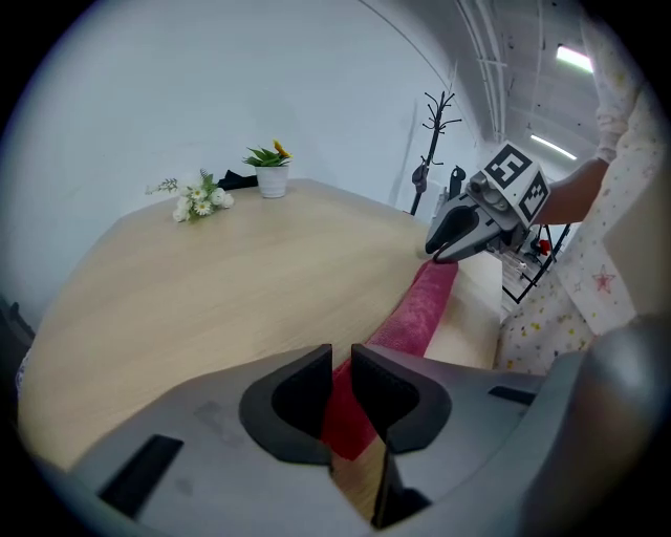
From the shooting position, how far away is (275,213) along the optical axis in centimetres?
35.6

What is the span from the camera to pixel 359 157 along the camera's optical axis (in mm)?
1015

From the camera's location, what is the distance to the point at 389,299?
0.582ft

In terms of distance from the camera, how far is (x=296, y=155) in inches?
29.79

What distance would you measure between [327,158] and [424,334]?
3.523 ft

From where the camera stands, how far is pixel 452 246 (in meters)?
0.20

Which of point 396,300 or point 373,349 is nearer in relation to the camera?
point 373,349

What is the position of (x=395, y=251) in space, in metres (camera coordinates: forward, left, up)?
(0.271, -0.101, 0.030)

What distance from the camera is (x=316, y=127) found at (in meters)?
0.72

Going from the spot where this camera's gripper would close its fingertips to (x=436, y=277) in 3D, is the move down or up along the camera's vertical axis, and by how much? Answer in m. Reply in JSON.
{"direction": "up", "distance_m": 0.041}

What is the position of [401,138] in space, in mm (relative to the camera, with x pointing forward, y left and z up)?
(1137, -557, 1162)

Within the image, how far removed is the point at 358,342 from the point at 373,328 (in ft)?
0.07

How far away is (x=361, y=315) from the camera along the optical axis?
0.16 metres

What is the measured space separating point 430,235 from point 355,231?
0.467 ft

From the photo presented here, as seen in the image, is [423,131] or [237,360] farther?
[423,131]

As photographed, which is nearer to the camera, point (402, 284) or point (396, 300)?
point (396, 300)

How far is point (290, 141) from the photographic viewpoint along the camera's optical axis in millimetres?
689

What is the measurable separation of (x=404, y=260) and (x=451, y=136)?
2629mm

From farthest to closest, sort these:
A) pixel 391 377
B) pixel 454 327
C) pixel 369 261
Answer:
1. pixel 369 261
2. pixel 454 327
3. pixel 391 377

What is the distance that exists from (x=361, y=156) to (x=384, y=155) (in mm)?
279

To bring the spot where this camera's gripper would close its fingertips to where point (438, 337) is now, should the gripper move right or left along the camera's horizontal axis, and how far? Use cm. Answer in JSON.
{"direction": "right", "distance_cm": 9.6}

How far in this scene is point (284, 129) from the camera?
630mm

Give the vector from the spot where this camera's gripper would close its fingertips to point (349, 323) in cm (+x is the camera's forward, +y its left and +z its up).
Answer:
(3.7, -0.2, 0.0)

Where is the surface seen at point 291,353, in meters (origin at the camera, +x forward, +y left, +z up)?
(0.086, 0.028, -0.052)

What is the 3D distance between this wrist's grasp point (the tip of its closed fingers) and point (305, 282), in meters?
0.09

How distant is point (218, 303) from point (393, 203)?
5.900ft

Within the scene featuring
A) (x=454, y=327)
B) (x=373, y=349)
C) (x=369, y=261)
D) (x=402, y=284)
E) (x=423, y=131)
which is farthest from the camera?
(x=423, y=131)
